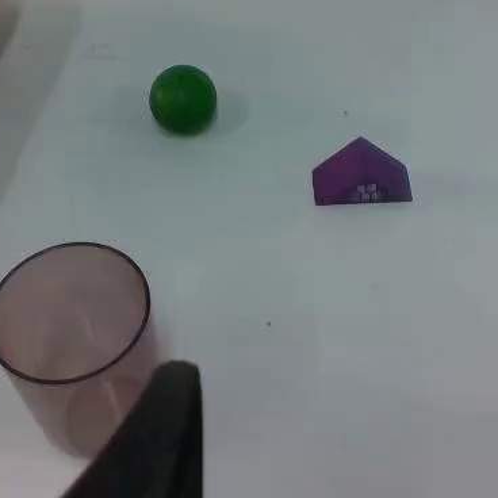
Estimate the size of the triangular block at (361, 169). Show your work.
Actual span ≈ 5.8 cm
Opposite edges: (311, 172), (406, 168)
Span in the image = sqrt((406 - 311)^2 + (172 - 168)^2) = 95 px
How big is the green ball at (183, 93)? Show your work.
Actual span ≈ 4.4 cm
Opposite edges: (183, 65), (183, 134)
Span in the image = 134 - 65 = 69 px
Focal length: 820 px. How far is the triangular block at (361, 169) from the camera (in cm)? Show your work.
Distance from the camera = focal length * actual span / span in the image = 820 * 5.8 / 95 = 50.1 cm
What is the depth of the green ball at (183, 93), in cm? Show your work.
Distance from the camera = focal length * actual span / span in the image = 820 * 4.4 / 69 = 52.3 cm
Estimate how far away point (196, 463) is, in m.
0.108
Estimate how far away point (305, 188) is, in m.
0.513
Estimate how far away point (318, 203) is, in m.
0.502
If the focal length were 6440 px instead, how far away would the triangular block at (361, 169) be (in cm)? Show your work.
Distance from the camera = focal length * actual span / span in the image = 6440 * 5.8 / 95 = 393.2 cm
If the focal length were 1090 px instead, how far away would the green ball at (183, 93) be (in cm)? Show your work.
Distance from the camera = focal length * actual span / span in the image = 1090 * 4.4 / 69 = 69.5 cm
